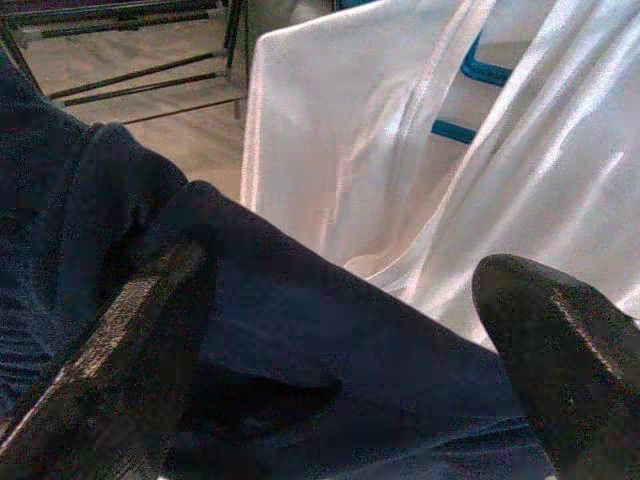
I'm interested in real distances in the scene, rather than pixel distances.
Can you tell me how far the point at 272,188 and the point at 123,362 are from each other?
0.877 feet

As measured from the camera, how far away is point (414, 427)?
0.373 ft

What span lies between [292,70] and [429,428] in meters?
0.253

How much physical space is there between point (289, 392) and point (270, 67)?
0.239 m

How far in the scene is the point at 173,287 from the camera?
0.073 meters

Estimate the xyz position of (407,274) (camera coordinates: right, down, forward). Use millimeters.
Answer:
(63, 28, 311)

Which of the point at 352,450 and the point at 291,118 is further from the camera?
the point at 291,118

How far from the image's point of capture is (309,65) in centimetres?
28.5

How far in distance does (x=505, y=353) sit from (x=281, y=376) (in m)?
0.061

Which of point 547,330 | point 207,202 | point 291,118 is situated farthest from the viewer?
point 291,118

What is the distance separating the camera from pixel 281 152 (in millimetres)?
317

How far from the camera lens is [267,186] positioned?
31.9cm

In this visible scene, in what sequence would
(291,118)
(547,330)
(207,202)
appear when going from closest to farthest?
1. (547,330)
2. (207,202)
3. (291,118)

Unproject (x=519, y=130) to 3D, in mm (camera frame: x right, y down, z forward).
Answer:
(112, -62, 235)

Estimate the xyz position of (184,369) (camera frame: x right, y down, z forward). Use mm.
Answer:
(-27, 25, 79)

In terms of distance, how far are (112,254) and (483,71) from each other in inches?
9.52

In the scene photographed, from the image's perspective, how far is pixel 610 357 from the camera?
0.063 m

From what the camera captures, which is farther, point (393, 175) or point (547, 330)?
point (393, 175)

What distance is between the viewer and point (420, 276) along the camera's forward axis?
31.3 centimetres

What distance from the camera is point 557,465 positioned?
0.070 meters

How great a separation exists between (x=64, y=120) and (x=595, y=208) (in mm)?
254

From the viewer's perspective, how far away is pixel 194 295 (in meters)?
0.081
